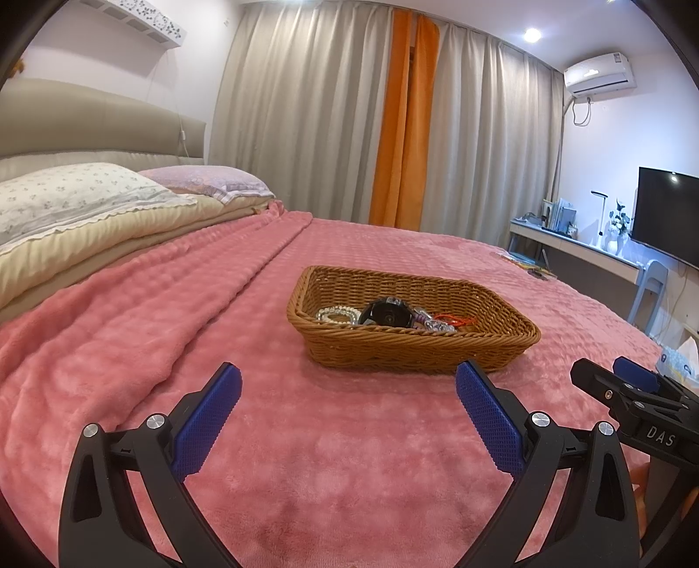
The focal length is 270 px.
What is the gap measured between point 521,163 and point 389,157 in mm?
1230

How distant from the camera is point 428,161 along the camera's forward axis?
1.924m

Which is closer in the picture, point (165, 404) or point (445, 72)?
point (165, 404)

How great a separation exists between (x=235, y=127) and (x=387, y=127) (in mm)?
1217

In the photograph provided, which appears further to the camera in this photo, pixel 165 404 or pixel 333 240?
pixel 333 240

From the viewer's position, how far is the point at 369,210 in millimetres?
1997

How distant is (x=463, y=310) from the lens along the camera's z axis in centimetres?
40.3

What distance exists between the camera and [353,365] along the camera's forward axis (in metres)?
0.265

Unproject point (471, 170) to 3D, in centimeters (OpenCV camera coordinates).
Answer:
(99.8, -97.5, 188.4)

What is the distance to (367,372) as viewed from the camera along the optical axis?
10.40 inches

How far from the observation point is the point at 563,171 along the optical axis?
69.11 inches

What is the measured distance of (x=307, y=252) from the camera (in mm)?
701

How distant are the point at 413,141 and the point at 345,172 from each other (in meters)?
0.595

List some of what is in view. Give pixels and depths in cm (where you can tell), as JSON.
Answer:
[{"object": "black watch", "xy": [387, 313], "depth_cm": 30.0}, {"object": "wicker basket", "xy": [411, 332], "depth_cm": 23.3}, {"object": "pale bead bracelet", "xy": [338, 314]}, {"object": "television", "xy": [664, 214]}]

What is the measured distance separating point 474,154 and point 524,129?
65.7 centimetres

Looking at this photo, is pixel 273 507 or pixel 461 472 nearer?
pixel 273 507

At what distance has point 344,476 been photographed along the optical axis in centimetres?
14.9

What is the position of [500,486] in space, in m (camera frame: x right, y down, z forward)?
(0.111, 0.144, 0.134)
